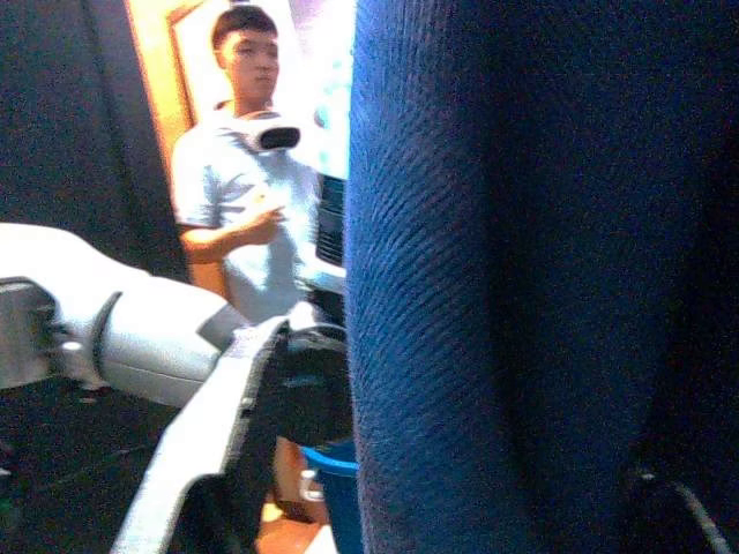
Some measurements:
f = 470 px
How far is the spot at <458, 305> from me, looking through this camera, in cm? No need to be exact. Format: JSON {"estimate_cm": 6}
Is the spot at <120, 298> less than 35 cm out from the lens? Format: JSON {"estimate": true}
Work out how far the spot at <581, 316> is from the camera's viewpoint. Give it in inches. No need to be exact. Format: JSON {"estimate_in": 3}
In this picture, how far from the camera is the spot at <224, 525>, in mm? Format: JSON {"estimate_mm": 69}
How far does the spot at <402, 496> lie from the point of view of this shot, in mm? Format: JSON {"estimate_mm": 65}
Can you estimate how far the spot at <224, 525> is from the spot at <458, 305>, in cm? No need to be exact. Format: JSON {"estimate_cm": 5}
